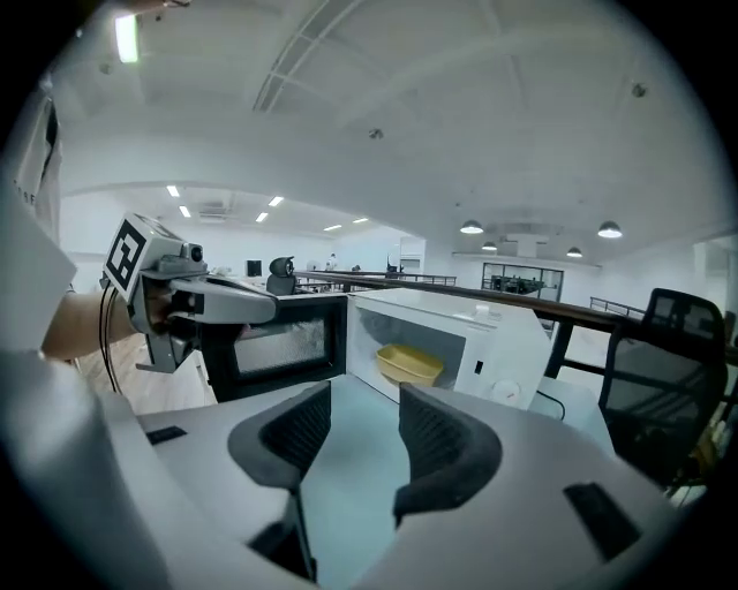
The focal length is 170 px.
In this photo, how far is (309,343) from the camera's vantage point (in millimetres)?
425

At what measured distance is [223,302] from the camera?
12.1 centimetres

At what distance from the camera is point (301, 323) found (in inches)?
15.72

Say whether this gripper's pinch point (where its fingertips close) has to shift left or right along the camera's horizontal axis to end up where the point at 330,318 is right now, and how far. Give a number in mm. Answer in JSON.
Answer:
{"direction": "left", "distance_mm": 86}

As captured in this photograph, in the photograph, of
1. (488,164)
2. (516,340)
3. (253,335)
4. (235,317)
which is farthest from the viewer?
(488,164)

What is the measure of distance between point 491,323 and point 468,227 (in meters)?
4.064

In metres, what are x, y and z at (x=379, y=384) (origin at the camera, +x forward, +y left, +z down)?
(0.427, -0.034, 0.230)

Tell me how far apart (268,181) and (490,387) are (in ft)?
9.938

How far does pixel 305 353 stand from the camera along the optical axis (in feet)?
1.381

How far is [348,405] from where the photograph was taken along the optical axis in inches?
14.81

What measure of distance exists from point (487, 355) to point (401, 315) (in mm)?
173

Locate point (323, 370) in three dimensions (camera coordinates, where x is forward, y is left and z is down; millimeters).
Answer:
(449, 119, 203)

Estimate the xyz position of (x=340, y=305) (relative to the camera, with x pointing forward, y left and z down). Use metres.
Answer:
(0.441, 0.067, 0.024)

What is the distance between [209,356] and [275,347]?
14.7 centimetres

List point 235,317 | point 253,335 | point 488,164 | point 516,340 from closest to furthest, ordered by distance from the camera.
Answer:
point 235,317 → point 516,340 → point 253,335 → point 488,164

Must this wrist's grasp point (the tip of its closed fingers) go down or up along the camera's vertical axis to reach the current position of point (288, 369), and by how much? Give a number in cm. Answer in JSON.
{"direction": "down", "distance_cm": 13.0}

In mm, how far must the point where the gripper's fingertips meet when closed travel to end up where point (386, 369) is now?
343

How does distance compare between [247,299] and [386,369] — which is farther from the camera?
[386,369]

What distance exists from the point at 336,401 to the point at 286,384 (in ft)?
0.430

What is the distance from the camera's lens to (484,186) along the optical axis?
3.020m

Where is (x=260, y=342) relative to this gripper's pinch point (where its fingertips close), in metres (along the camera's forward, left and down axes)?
(0.245, 0.235, 0.052)

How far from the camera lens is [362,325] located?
1.639ft

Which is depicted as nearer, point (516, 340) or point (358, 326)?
point (516, 340)

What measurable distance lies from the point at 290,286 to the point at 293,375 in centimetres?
88.0

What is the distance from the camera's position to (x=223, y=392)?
294 millimetres

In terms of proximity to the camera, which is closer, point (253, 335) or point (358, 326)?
point (253, 335)

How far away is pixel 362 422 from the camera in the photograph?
1.067 feet
